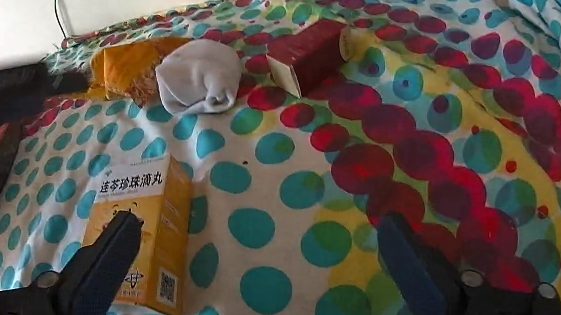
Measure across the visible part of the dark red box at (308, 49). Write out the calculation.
Physical size ≈ 3.9 cm
Edges: (301, 31), (322, 80)
Size in the image = √((322 - 301)² + (80 - 31)²) = 53 px
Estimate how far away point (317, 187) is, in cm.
16.1
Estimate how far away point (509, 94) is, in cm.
15.7
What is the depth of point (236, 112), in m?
0.219
